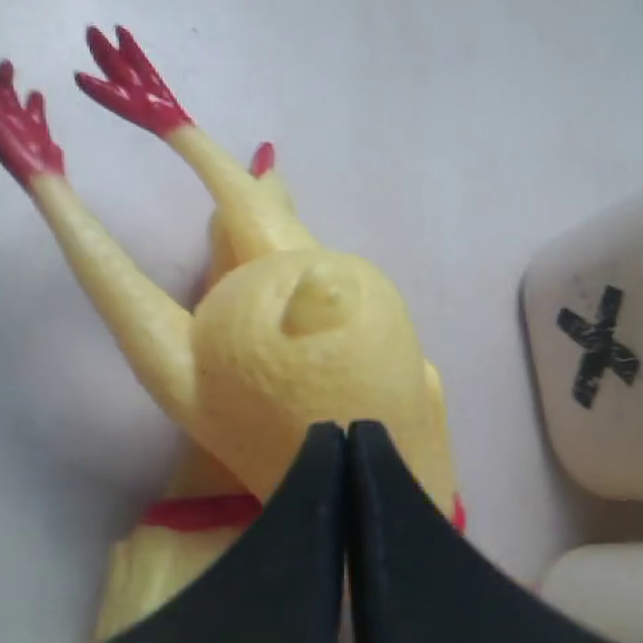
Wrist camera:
Prompt: Tell me the sideways distance I'd have to cover to line up with the rubber chicken at 299,338.
Response: 1.2 cm to the left

Prompt: Distance the end effector must still advance to draw level with the rubber chicken at 299,338?
Response: 7.4 cm

